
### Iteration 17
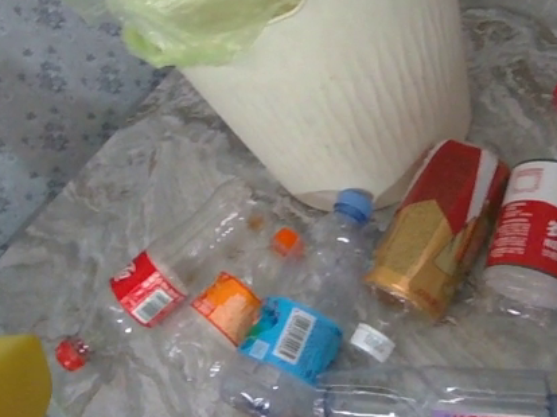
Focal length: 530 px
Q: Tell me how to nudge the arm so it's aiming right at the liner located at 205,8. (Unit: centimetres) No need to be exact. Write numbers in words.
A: Left: five centimetres; up: two centimetres
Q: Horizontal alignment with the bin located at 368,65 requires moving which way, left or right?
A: Right
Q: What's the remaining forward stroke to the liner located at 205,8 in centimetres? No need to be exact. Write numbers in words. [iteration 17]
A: Twenty-three centimetres

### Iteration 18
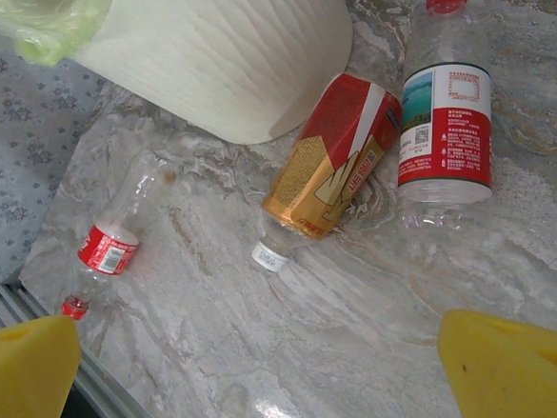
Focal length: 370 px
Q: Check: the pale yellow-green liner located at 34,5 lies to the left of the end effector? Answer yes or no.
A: Yes
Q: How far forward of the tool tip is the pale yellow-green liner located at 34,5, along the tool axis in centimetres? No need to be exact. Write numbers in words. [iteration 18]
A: Sixteen centimetres
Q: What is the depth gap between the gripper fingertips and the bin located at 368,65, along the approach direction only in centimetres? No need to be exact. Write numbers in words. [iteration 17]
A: Twenty-eight centimetres
